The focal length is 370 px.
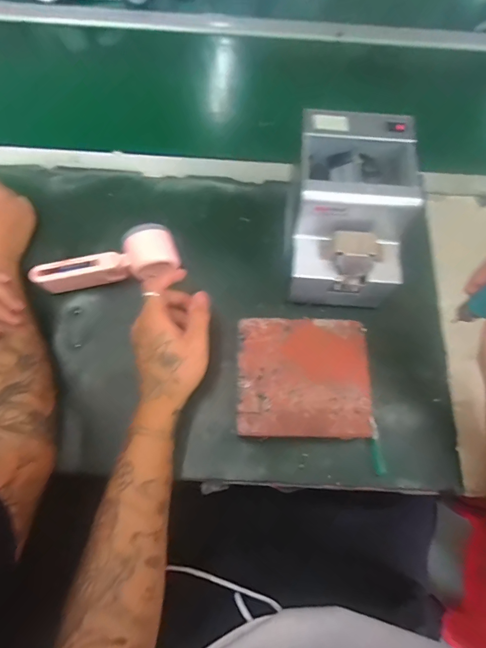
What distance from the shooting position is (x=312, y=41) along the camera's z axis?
0.702 m

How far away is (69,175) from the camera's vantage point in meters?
0.526

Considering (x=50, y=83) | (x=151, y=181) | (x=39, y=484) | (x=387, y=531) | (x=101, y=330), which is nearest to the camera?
(x=39, y=484)

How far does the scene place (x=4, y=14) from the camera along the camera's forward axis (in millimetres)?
705

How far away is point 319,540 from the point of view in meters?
0.589

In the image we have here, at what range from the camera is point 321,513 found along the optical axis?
0.607 m

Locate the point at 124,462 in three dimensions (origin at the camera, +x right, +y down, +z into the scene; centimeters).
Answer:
(-11.1, 13.0, 36.1)

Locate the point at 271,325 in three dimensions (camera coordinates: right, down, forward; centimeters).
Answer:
(3.3, 0.1, 43.0)

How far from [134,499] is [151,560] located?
54 mm

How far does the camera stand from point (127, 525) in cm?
34.5

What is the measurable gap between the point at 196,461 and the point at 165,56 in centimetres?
108.9

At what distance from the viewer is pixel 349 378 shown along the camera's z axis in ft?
1.334

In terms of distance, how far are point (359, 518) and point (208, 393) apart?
1.139ft

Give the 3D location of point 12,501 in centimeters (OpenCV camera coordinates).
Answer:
(-18.5, 14.2, 31.3)

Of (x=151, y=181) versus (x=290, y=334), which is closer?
(x=290, y=334)

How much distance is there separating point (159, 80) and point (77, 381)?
101.1 cm

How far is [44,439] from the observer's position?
370 millimetres

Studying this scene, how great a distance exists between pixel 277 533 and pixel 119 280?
44.8 centimetres

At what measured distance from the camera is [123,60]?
3.393 feet

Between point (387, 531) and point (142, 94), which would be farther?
point (142, 94)

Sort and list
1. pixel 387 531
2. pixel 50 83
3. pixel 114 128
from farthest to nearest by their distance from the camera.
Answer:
pixel 114 128 > pixel 50 83 > pixel 387 531

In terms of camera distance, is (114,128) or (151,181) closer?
(151,181)

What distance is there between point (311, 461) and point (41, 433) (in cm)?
27.9
